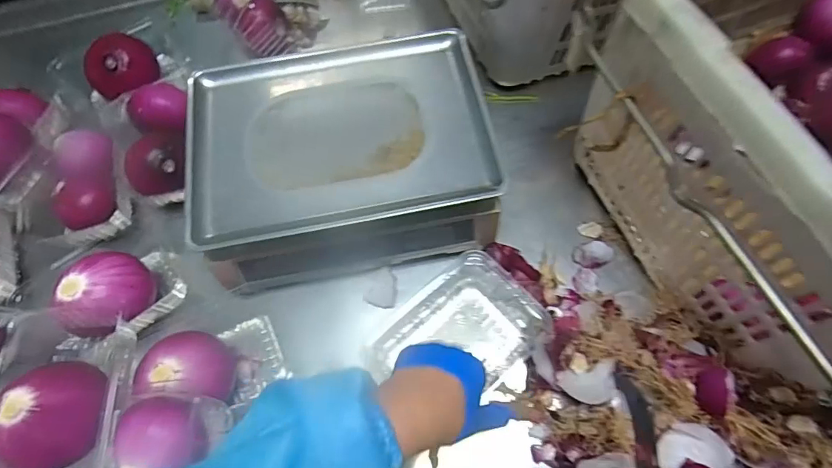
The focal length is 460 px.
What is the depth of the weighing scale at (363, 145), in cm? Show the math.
Edges: (184, 190), (492, 133)
Real span ~ 39.0 cm
Span in the image = sqrt((492 - 184)**2 + (190 - 133)**2) = 313 px
Distance from the camera = focal length * real span / span in the image = 460 * 39.0 / 313 = 57.3 cm
